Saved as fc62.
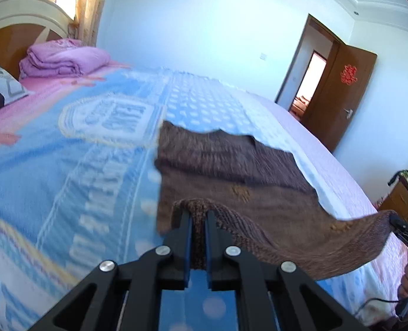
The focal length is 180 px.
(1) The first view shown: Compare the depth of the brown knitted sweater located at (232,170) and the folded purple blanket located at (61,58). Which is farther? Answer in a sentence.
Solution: The folded purple blanket, it's more distant.
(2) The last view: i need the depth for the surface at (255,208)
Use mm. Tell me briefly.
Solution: 331mm or so.
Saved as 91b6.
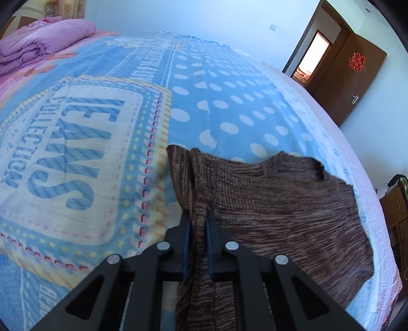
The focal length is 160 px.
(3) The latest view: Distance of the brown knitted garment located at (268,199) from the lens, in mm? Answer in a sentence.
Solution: It's roughly 179mm from the lens.
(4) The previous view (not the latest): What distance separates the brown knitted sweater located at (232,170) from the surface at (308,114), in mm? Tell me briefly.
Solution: Around 3012mm.
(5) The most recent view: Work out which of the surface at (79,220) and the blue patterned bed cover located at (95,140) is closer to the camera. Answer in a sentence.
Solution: The surface at (79,220) is in front.
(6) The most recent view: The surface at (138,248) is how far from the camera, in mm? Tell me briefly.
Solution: 110mm, roughly.
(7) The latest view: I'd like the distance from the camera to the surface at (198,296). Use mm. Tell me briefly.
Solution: 89mm or so.
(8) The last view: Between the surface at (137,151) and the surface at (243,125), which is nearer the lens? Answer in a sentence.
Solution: The surface at (137,151) is nearer.
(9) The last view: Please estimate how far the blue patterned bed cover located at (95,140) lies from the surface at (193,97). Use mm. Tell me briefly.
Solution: 182mm or so.
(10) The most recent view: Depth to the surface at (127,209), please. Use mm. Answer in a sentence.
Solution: The surface at (127,209) sits about 128mm away.
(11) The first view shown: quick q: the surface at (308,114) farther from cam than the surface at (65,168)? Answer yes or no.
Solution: yes
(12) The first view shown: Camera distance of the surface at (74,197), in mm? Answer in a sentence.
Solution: It's 219mm away.
